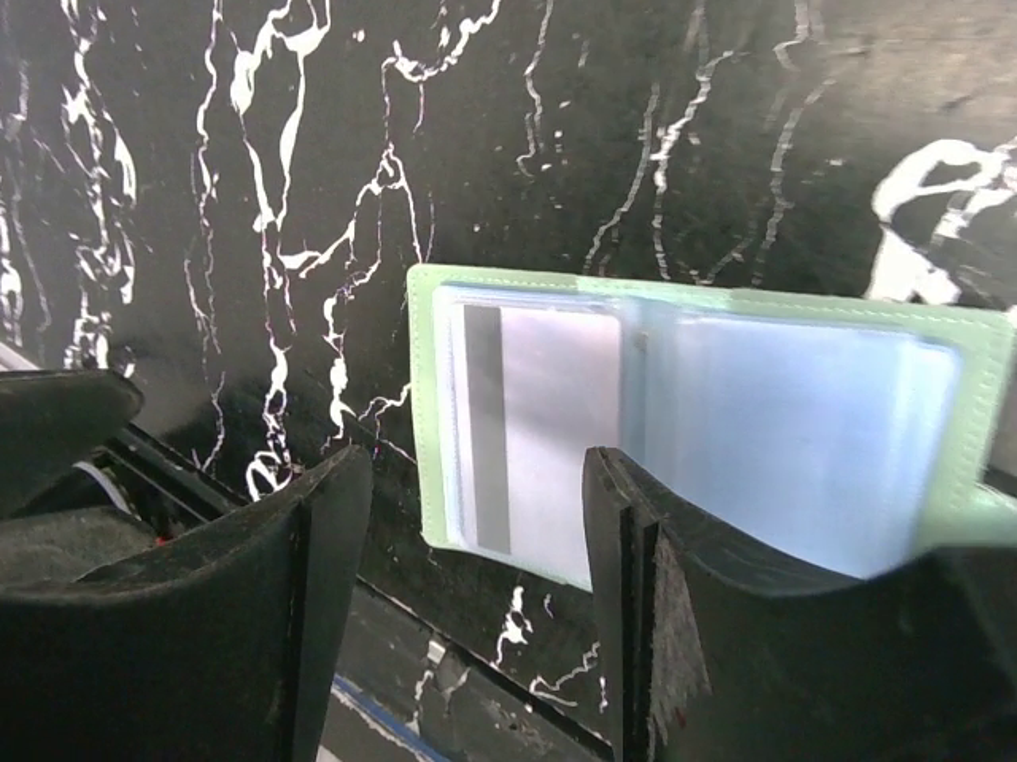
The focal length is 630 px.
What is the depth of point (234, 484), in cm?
30.2
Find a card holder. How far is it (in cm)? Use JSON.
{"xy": [823, 421], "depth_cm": 15.3}
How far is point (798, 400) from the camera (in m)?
0.154
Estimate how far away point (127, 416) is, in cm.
18.5
